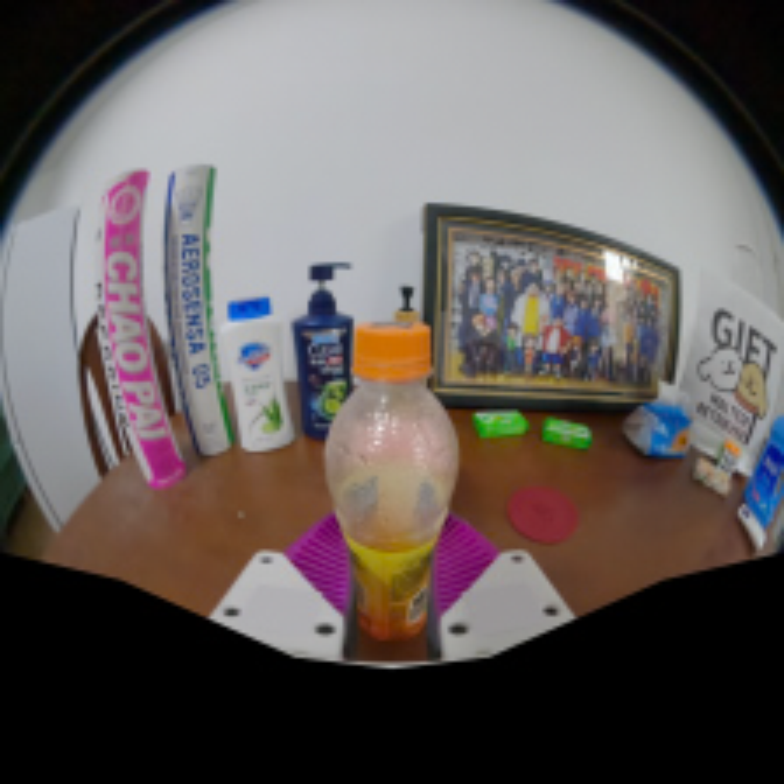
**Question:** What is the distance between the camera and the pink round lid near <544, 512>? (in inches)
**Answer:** 11.7

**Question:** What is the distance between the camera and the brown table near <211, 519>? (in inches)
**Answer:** 10.6

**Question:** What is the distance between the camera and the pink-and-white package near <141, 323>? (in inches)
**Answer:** 9.6

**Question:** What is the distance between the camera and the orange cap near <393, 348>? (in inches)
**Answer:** 3.4

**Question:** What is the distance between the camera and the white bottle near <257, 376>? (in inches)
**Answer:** 14.1

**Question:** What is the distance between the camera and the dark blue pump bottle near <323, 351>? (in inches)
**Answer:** 15.0

